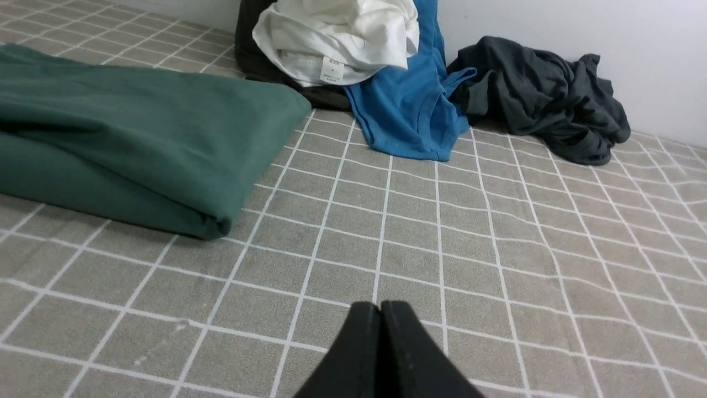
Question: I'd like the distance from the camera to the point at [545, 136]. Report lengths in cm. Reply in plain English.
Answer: From where the picture was taken, the point at [545, 136] is about 64.1 cm away.

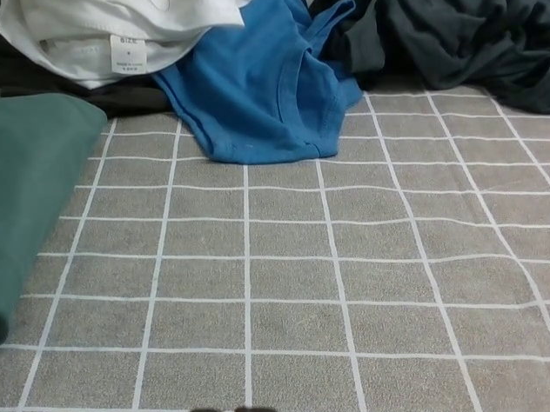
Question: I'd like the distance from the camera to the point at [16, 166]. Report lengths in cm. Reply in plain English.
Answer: From where the picture was taken, the point at [16, 166] is about 41.8 cm away.

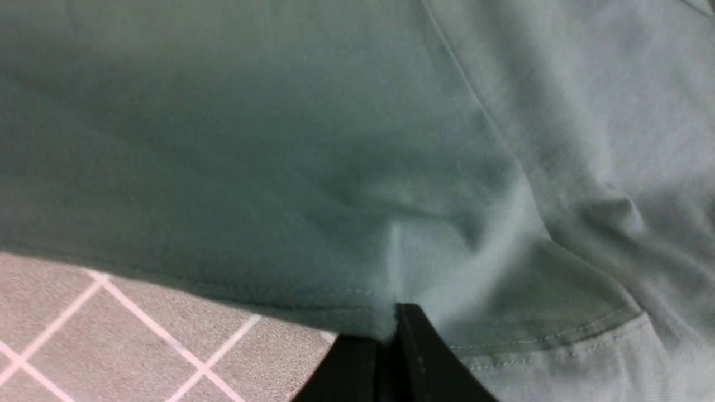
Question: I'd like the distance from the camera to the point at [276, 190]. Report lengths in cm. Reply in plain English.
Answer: From where the picture was taken, the point at [276, 190] is about 18.6 cm away.

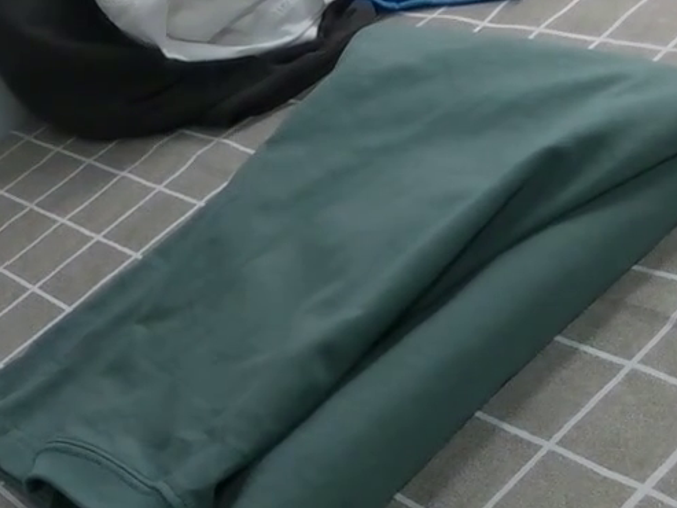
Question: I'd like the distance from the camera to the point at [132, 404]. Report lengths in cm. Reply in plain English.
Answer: From where the picture was taken, the point at [132, 404] is about 51.9 cm away.

